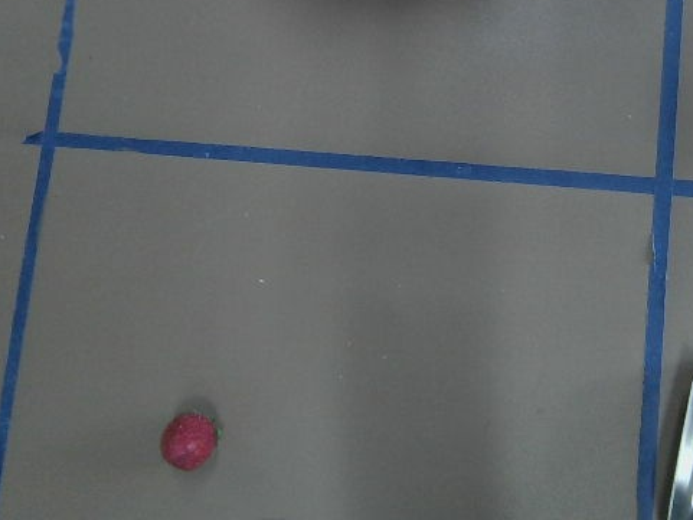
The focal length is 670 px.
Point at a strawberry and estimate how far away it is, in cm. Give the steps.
Position in the image: (190, 437)
Edge pixels: (166, 429), (211, 452)
Size in pixels = √((211 - 166)² + (452 - 429)²) = 51 px
Physical size ≈ 2.9 cm
Depth = focal length × physical size / size in pixels = 670 × 2.9 / 51 = 38.1 cm
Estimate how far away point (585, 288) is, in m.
0.40
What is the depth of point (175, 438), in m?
0.39
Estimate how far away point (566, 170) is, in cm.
40.4
